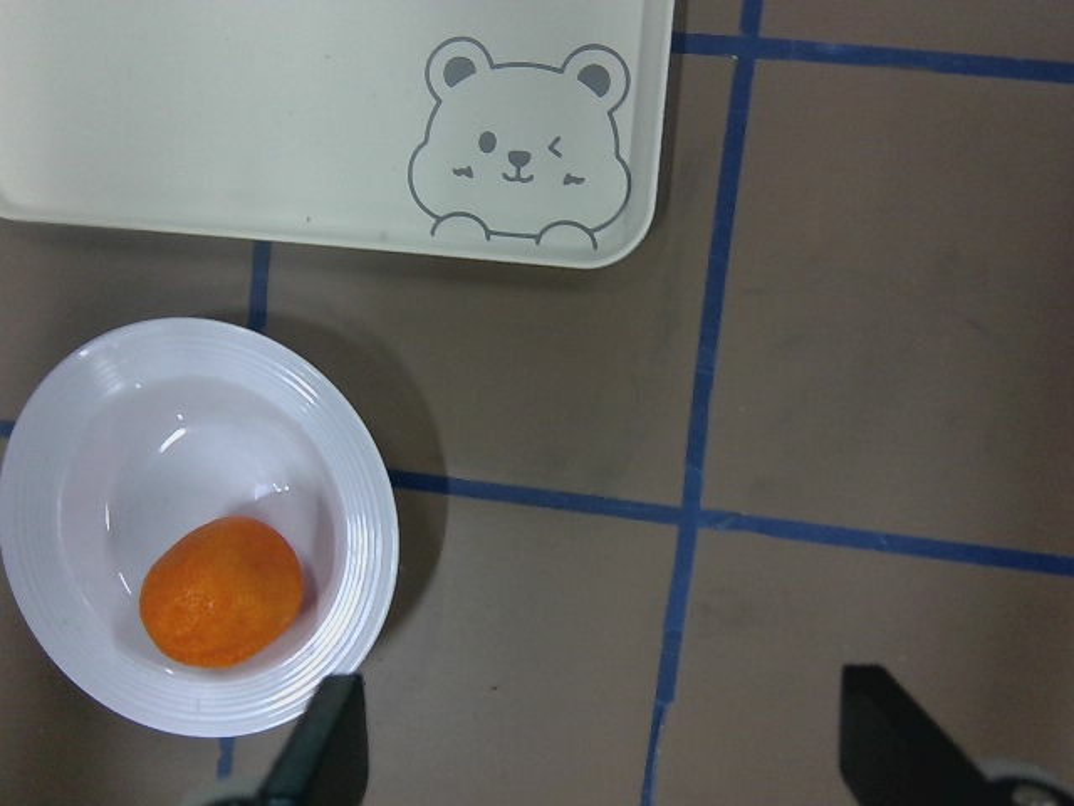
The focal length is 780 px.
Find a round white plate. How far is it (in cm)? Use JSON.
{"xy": [177, 423], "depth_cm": 42.5}
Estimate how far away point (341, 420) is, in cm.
39.4
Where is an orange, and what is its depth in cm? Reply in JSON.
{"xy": [222, 595], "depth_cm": 38.2}
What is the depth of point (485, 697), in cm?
43.5
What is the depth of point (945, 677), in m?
0.404
